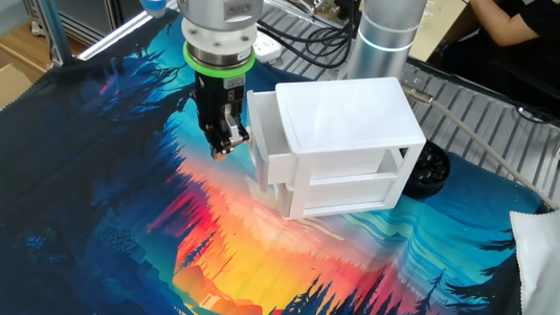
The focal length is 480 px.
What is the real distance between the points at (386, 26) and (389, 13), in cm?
3.1
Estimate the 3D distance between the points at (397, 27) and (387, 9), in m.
0.044
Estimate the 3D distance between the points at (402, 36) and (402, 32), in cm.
0.9
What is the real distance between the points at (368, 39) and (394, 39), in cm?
5.6
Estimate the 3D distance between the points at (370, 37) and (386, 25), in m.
0.053
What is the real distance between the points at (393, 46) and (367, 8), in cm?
9.5
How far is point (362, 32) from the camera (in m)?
1.043
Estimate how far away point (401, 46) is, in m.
1.028
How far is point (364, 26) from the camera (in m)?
1.029
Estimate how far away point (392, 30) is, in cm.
99.0
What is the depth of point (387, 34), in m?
0.998
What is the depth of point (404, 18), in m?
0.965
